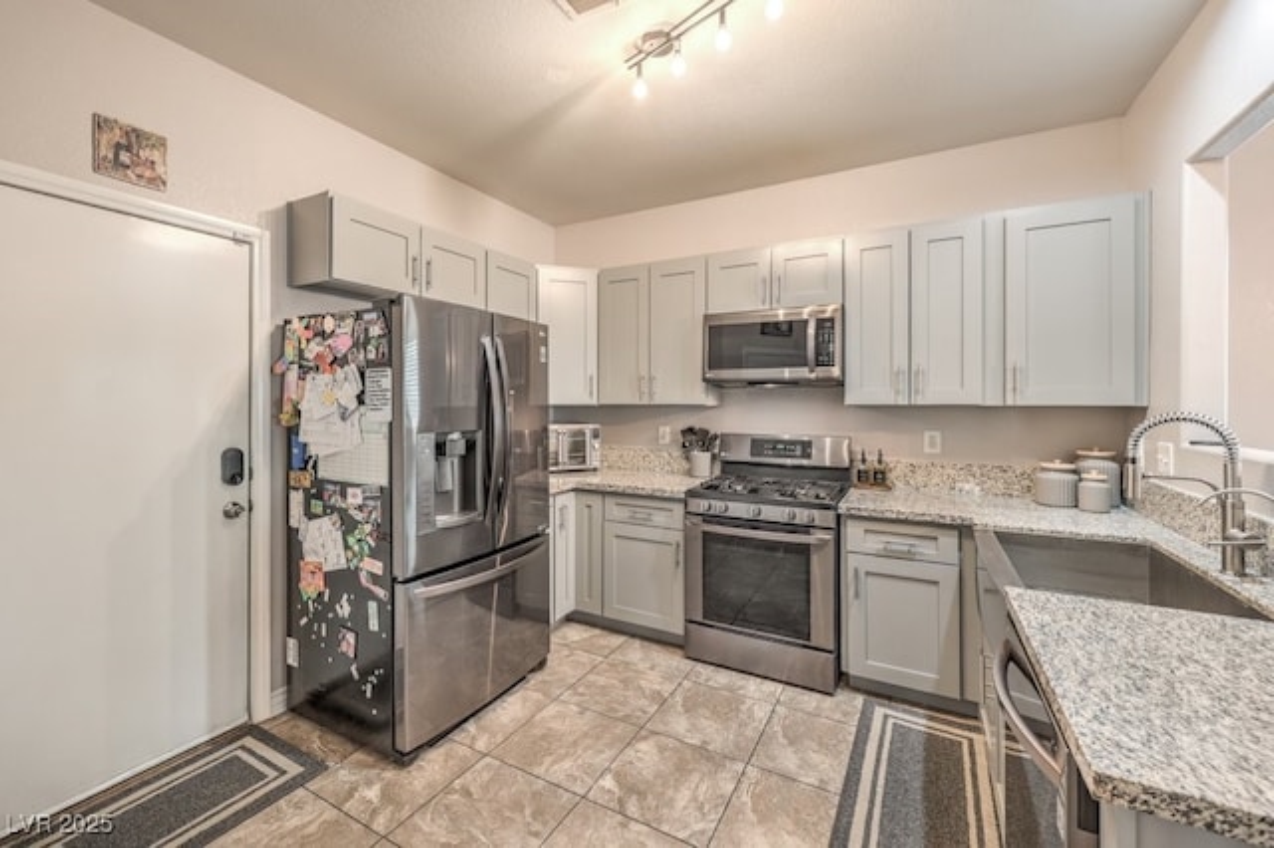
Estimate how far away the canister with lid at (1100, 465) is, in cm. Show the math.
Edge pixels: (1111, 450), (1112, 507)
True span ≈ 24.9 cm
Span in the image = √((1112 − 1111)² + (507 − 450)²) = 57 px
Focal length ≈ 530 px
Distance from the camera = focal length × true span ÷ span in the image = 530 × 24.9 ÷ 57 = 231.5 cm
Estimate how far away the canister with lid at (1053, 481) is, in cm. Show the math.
Edge pixels: (1055, 460), (1055, 507)
True span ≈ 20.6 cm
Span in the image = 507 − 460 = 47 px
Distance from the camera = focal length × true span ÷ span in the image = 530 × 20.6 ÷ 47 = 232.3 cm
